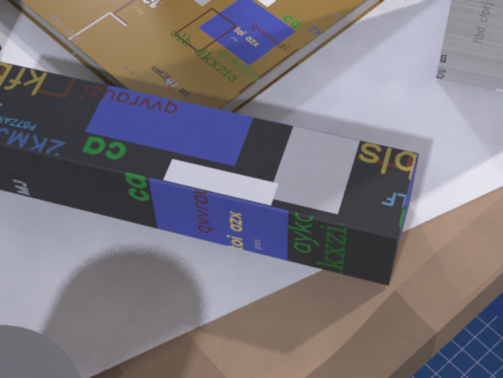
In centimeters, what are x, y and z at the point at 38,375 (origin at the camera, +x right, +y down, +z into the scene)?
(-6.3, 5.5, 28.5)

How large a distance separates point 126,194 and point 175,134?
32 millimetres

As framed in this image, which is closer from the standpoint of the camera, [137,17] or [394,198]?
[394,198]

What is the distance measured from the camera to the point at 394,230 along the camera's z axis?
0.369 metres

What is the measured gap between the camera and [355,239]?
0.376 meters

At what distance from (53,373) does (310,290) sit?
0.140m

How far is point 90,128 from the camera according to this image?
402 millimetres

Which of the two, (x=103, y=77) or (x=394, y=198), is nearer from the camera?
(x=394, y=198)

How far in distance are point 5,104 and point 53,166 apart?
3.7 centimetres

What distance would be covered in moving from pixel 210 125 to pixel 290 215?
0.055 m

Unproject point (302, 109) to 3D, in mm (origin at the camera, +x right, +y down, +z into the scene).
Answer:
(24, -38, 454)

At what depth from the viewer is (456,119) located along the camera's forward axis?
1.470 feet

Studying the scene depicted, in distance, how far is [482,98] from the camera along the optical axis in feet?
1.493

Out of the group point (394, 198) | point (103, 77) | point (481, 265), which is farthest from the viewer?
point (103, 77)

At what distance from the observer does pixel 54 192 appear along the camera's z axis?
1.366ft

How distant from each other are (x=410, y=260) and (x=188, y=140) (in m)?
0.106

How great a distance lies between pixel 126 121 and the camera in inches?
15.88

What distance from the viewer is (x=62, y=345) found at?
1.261ft

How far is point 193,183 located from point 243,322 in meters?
0.060

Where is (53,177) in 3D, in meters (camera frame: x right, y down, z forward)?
(-0.084, -0.005, 0.407)

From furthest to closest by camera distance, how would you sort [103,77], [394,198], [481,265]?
[103,77] → [481,265] → [394,198]

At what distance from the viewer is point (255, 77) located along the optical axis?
451mm
